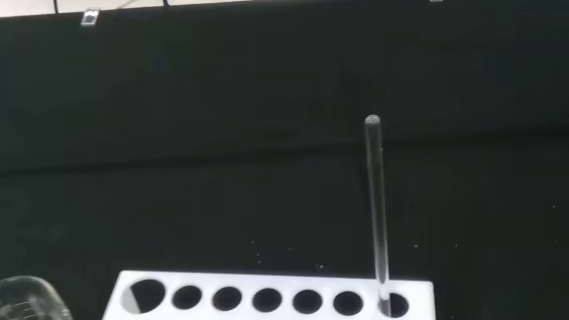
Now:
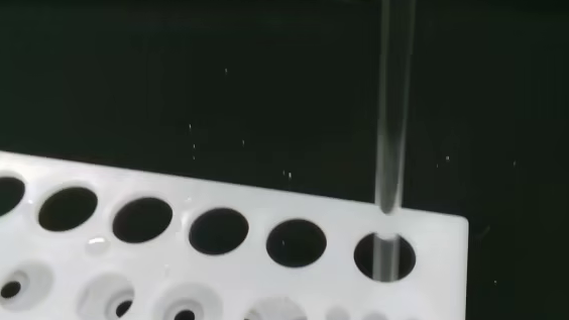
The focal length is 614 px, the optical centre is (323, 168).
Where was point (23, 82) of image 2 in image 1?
[135, 224]
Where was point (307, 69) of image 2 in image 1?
[318, 195]
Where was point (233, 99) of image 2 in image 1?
[274, 220]
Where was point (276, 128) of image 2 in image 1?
[306, 237]
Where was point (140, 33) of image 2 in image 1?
[204, 182]
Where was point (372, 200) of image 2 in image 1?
[375, 277]
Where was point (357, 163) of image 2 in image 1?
[360, 254]
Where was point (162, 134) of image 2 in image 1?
[234, 249]
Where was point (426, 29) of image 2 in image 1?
[389, 161]
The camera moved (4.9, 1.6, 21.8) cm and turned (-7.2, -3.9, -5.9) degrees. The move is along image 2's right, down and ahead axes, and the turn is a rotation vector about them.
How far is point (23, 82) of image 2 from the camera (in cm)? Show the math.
Same point in image 1: (135, 224)
Lens distortion: small
Corrected for the turn = (135, 224) rotated by (7.2, 3.9, 5.9) degrees = (179, 129)
Shift in x = 179 - 23 = 156 px
Pixels from centre = 179 - 323 = -144 px
Depth = (focal length * move right - pixels from centre * move ahead) / shift = (614 * 4.9 - (-144) * 21.8) / 156 = (3008.6 - (-3139.2)) / 156 = 6147.8 / 156 = 39.4 cm
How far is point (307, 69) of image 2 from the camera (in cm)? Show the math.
Same point in image 1: (318, 195)
Lens distortion: small
Corrected for the turn = (318, 195) rotated by (7.2, 3.9, 5.9) degrees = (361, 119)
Shift in x = 361 - 307 = 54 px
Pixels from centre = 361 - 323 = 38 px
Depth = (focal length * move right - pixels from centre * move ahead) / shift = (614 * 4.9 - 38 * 21.8) / 54 = (3008.6 - 828.4) / 54 = 2180.2 / 54 = 40.4 cm
